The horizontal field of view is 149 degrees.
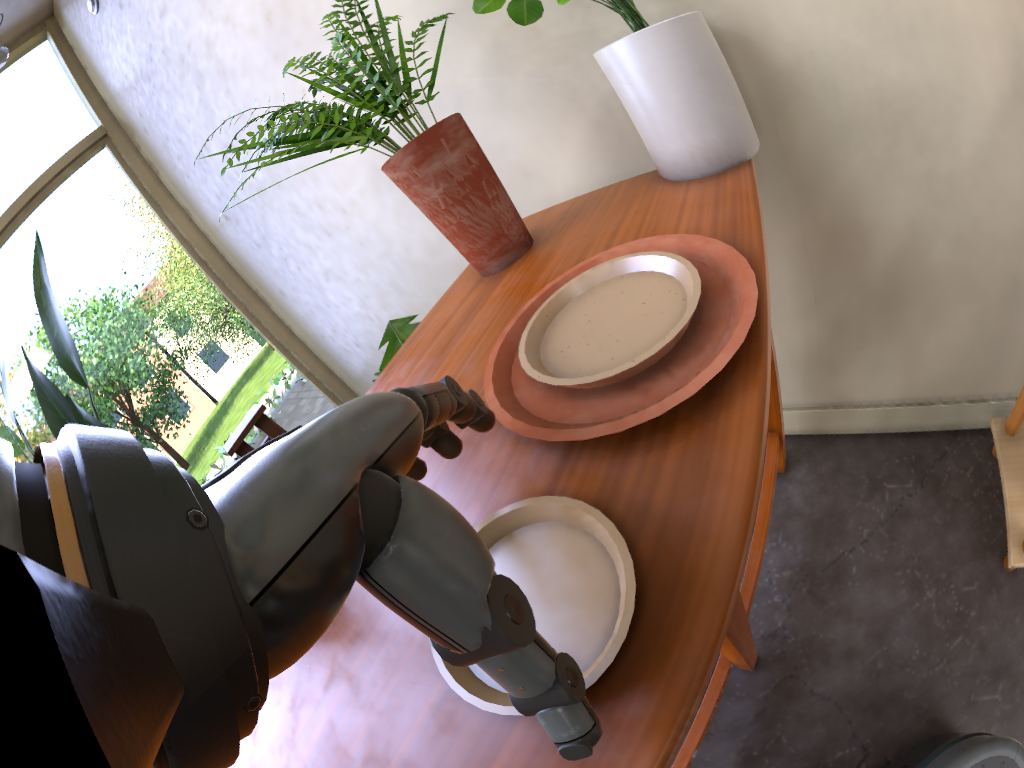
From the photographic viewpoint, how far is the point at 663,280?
0.27 meters

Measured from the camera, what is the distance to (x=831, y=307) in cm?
53.7

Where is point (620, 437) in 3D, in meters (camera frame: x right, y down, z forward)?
(0.060, 0.030, 0.209)

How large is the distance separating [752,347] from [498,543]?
179 mm

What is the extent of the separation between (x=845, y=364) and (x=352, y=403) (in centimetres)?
88.5

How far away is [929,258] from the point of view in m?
0.35

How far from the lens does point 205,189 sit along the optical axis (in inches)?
44.51

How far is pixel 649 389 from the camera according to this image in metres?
0.21

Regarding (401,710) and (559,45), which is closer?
(401,710)

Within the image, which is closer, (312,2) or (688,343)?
(688,343)

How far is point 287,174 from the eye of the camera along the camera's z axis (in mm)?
894

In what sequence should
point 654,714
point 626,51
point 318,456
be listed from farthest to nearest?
point 626,51 → point 654,714 → point 318,456

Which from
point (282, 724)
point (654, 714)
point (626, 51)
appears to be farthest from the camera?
point (626, 51)

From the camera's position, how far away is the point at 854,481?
62.9 centimetres

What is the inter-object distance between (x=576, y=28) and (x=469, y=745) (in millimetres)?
739

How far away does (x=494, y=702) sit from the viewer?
0.405ft

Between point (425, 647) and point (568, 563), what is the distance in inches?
3.80

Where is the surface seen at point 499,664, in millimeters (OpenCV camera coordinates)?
(-3, 77, 88)

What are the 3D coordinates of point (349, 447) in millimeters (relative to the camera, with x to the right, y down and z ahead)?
(-37, 14, 83)

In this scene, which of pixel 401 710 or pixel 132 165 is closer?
pixel 401 710

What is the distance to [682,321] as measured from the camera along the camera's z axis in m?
0.21

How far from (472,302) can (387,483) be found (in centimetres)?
42.4

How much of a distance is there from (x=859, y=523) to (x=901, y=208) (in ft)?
2.07
